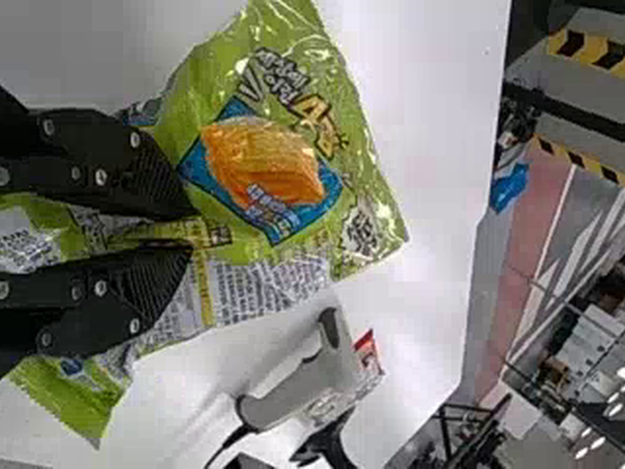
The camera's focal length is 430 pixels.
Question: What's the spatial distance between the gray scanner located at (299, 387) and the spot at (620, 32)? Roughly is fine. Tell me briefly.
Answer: I'd say 2.4 metres.

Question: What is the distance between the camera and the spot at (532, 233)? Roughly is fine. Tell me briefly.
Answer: I'd say 3.9 metres.

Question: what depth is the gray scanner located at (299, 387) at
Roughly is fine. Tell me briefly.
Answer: Close to 0.5 metres.

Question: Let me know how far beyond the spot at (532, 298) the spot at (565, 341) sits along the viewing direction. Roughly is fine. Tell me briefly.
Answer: Close to 4.3 metres.

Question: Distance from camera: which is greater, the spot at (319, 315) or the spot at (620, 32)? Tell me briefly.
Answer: The spot at (620, 32), by depth.

